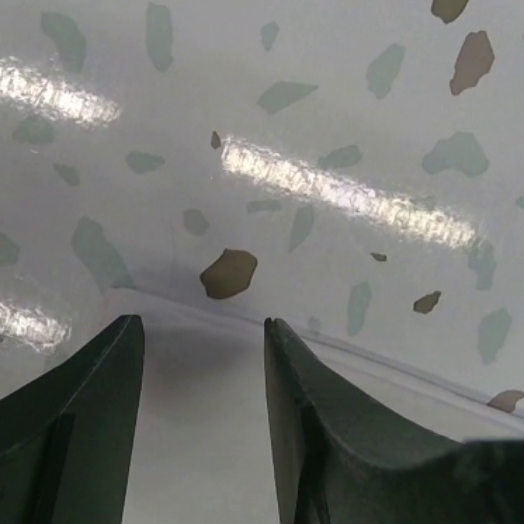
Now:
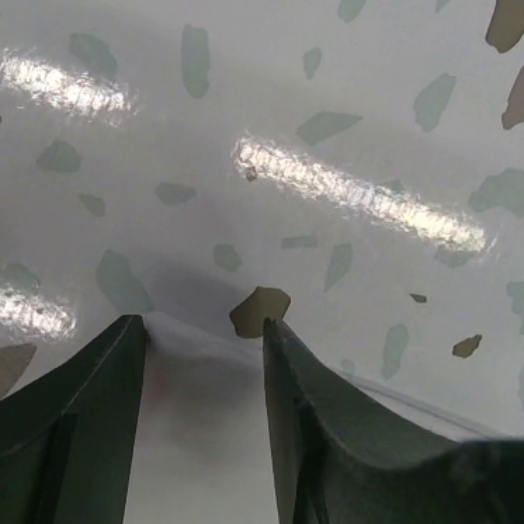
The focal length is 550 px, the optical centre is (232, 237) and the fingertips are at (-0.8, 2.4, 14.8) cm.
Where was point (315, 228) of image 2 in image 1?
[278, 192]
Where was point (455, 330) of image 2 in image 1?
[415, 287]
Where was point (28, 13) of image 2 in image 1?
out of view
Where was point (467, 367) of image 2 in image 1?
[427, 322]
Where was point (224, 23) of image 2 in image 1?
[185, 0]
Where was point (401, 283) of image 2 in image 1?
[361, 242]
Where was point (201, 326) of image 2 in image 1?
[174, 289]
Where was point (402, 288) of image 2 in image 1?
[363, 248]
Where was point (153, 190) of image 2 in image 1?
[124, 159]
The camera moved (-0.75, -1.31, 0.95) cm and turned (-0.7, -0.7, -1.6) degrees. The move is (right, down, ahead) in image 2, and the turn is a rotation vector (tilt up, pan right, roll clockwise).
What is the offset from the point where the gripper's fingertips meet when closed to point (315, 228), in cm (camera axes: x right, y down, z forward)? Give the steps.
In image 1: (278, 192)
Lens distortion: small
Without the rotation = (278, 192) rotated by (0.7, 0.7, 1.6) degrees = (286, 187)
Parallax in y = 187 - 228 = -41 px
Pixels from centre = 187 - 237 = -50 px
Depth = (focal length × move down - pixels from centre × move ahead) / parallax = (550 × (-1.31) - (-50) × 0.95) / (-41) = (-720.5 - (-47.5)) / (-41) = -673 / (-41) = 16.4 cm
Right of the camera = (x - centre x) × depth / focal length = (315 - 232) × 16.4 / 550 = 2.5 cm
Down from the camera = (y - centre y) × depth / focal length = (228 - 237) × 16.4 / 550 = -0.3 cm
From the fingertips = (right, down, depth) - fingertips = (2.5, -0.3, 16.4) - (-0.8, 2.4, 14.8) = (3.3, -2.7, 1.6) cm
Would closing now pinch that exact spot? no
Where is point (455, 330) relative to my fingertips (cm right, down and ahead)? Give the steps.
In image 1: (415, 287)
Lens distortion: small
Without the rotation = (415, 287) rotated by (0.7, 0.7, 1.6) degrees = (421, 286)
Parallax in y = 286 - 330 = -44 px
Pixels from centre = 286 - 237 = 49 px
Depth = (focal length × move down - pixels from centre × move ahead) / parallax = (550 × (-1.31) - 49 × 0.95) / (-44) = (-720.5 - 46.55) / (-44) = -767.05 / (-44) = 17.4 cm
Right of the camera = (x - centre x) × depth / focal length = (455 - 232) × 17.4 / 550 = 7.1 cm
Down from the camera = (y - centre y) × depth / focal length = (330 - 237) × 17.4 / 550 = 2.9 cm
From the fingertips = (right, down, depth) - fingertips = (7.1, 2.9, 17.4) - (-0.8, 2.4, 14.8) = (7.9, 0.5, 2.6) cm
Would closing now pinch that exact spot? no
